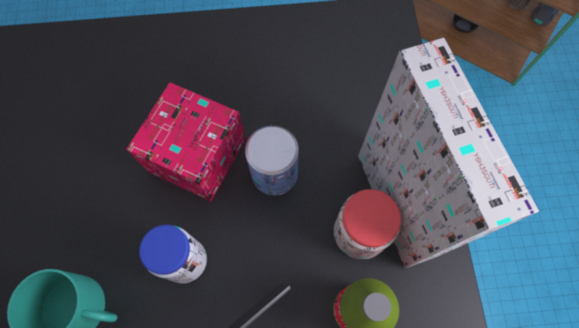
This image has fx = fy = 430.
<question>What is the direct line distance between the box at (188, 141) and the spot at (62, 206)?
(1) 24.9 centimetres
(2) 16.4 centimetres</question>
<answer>1</answer>
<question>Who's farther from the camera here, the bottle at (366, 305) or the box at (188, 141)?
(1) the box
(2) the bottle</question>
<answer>1</answer>
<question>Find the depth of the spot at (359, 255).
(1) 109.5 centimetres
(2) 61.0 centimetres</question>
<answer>2</answer>
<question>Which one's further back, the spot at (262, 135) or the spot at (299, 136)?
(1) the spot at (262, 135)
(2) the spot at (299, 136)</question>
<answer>2</answer>
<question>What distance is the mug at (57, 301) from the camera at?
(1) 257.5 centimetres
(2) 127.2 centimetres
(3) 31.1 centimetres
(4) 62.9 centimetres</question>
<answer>4</answer>
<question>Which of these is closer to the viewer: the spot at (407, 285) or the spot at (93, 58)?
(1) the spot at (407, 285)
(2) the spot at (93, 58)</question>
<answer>1</answer>
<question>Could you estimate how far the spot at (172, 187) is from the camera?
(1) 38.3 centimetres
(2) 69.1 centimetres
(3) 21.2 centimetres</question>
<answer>2</answer>
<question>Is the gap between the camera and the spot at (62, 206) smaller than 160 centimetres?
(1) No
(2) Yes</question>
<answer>2</answer>
